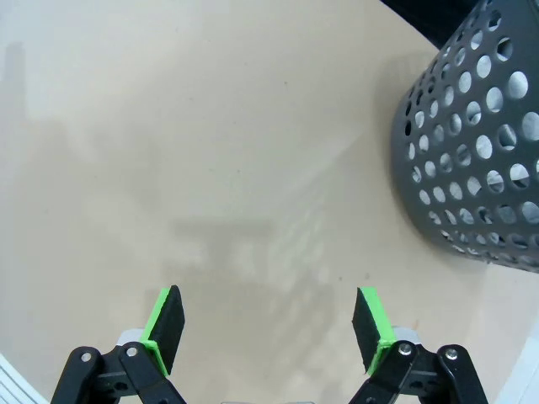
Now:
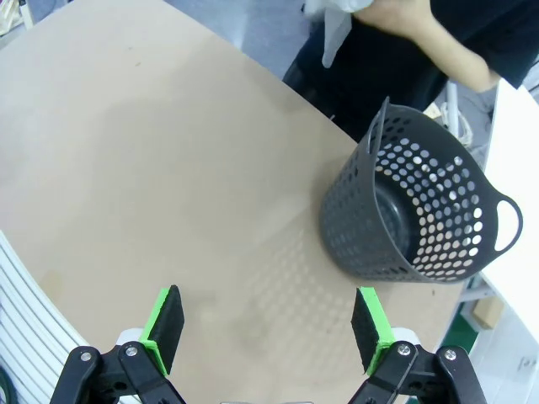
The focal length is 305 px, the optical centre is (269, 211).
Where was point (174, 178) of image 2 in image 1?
[127, 92]
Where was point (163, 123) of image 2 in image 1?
[116, 12]
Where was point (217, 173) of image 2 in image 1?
[204, 76]
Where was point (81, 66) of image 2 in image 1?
out of view
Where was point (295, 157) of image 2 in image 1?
[340, 50]
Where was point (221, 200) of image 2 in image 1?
[213, 122]
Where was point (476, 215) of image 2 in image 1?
out of view
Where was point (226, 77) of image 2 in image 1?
out of view
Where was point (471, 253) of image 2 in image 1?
out of view
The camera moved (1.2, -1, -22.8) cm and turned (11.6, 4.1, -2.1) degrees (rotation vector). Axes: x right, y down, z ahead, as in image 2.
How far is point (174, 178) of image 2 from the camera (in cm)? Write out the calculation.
Same point in image 1: (127, 92)
Lens distortion: too large to triangulate
Depth ≈ 47.0 cm
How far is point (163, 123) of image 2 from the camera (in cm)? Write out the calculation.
Same point in image 1: (116, 12)
Lens distortion: too large to triangulate
Depth ≈ 49.6 cm
